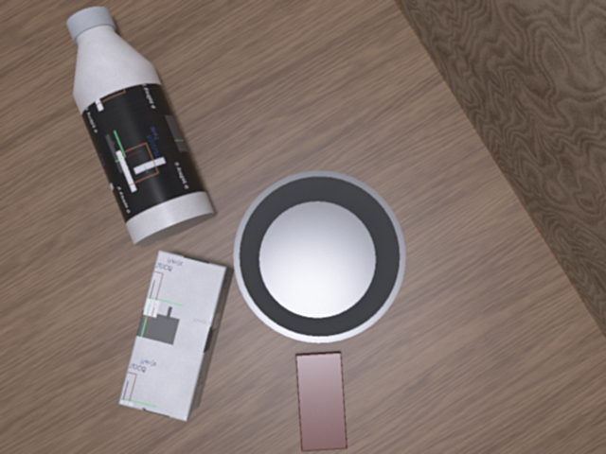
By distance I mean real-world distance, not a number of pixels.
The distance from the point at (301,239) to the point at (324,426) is 5.0 in.
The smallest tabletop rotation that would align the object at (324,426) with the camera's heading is 3°.
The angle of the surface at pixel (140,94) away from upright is 57°.
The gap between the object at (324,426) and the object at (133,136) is 4.3 in.
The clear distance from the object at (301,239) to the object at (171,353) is 0.3 in.
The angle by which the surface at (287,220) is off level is 0°.
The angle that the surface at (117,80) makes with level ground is 12°.
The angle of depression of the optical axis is 86°.
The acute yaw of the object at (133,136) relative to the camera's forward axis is 23°.
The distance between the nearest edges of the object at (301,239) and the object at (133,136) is 1.1 in.
